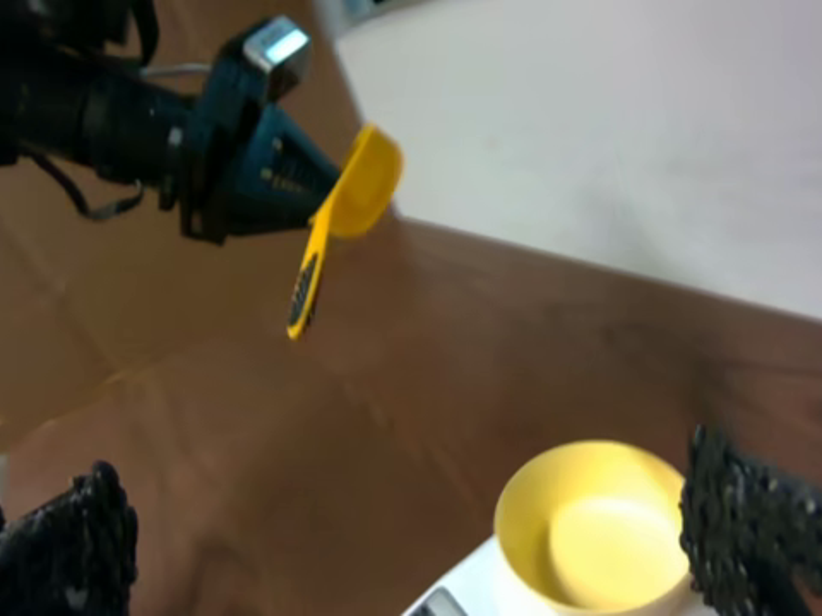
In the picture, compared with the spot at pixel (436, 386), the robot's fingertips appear lower.
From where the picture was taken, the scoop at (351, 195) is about 28.0 centimeters away.
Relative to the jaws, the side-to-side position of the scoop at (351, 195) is 2.0 centimeters left.
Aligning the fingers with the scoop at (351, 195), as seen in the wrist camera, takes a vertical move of 0.5 centimeters up.
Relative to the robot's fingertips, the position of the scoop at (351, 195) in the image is higher.
